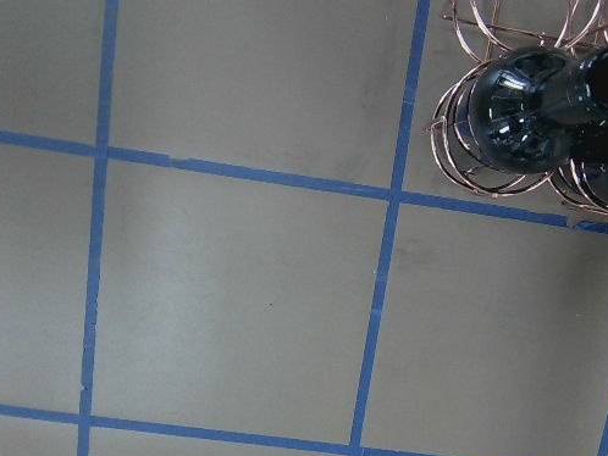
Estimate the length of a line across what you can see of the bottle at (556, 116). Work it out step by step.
Real span ≈ 6.4 cm
Endpoints: (556, 50), (556, 167)
Span in pixels = 167 - 50 = 117 px
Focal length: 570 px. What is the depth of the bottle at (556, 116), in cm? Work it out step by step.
Depth = focal length · real span / span in pixels = 570 · 6.4 / 117 = 31.2 cm
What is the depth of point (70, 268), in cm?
48.1
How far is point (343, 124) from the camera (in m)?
0.469
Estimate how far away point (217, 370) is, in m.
0.505
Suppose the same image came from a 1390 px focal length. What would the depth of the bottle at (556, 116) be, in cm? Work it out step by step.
Depth = focal length · real span / span in pixels = 1390 · 6.4 / 117 = 76.0 cm
